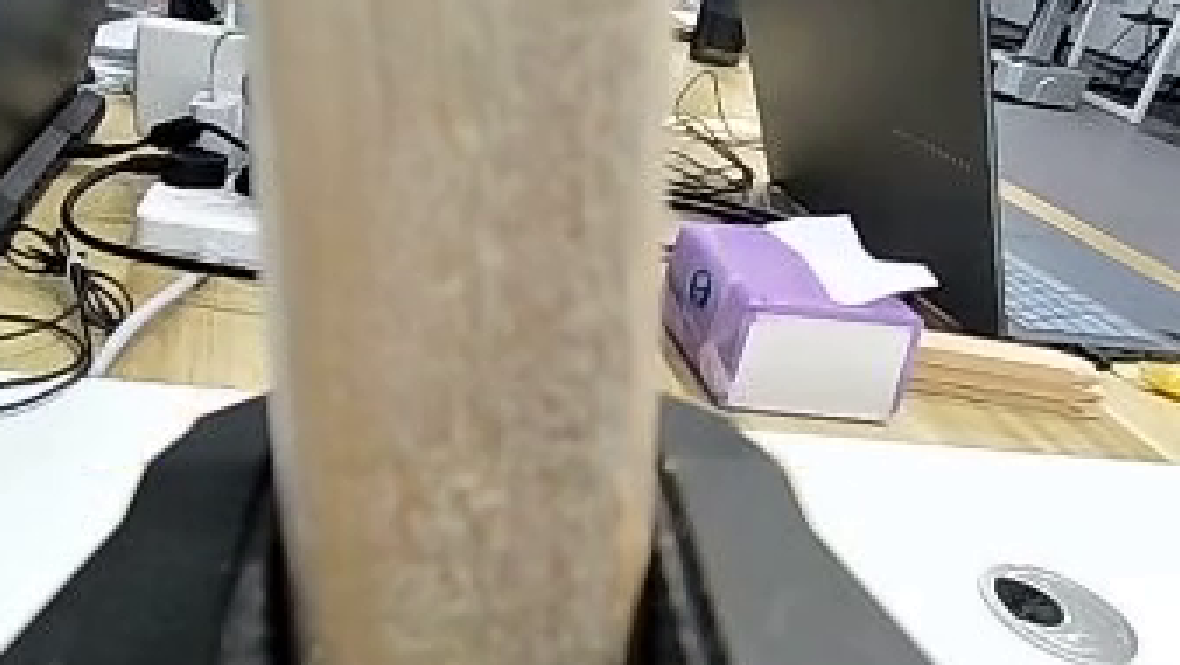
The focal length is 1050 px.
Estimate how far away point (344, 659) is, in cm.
6.7
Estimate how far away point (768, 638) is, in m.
0.062
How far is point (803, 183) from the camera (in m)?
0.858
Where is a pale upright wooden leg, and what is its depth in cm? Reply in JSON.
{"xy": [418, 40], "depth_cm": 6.0}
